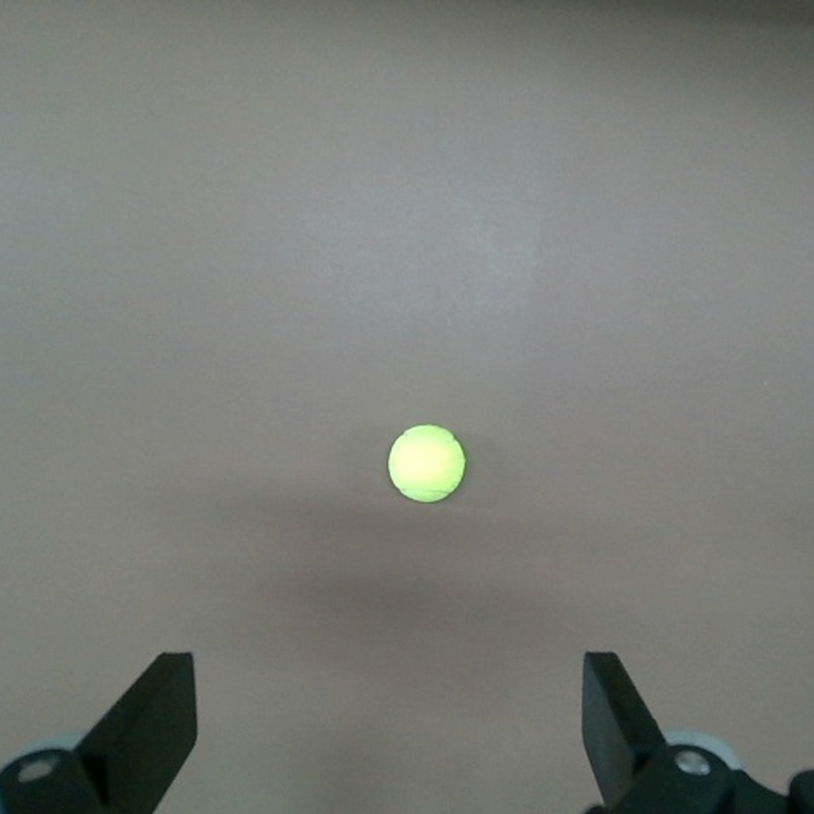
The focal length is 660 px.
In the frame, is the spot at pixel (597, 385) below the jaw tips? No.
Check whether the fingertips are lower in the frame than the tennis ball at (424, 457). Yes.
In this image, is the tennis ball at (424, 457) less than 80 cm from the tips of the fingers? Yes.
